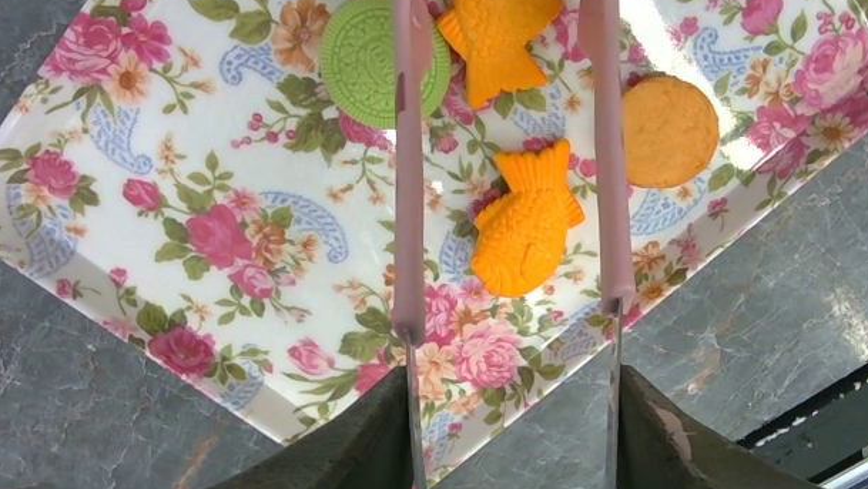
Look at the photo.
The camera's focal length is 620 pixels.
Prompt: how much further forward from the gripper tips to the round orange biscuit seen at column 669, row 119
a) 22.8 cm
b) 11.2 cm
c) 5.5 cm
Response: b)

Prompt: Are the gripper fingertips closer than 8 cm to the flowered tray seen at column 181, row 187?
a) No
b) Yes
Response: a)

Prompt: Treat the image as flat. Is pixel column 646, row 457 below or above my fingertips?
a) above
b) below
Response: b)

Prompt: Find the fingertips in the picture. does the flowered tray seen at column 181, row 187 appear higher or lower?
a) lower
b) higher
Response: b)

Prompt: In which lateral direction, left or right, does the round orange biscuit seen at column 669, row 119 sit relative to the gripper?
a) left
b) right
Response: b)

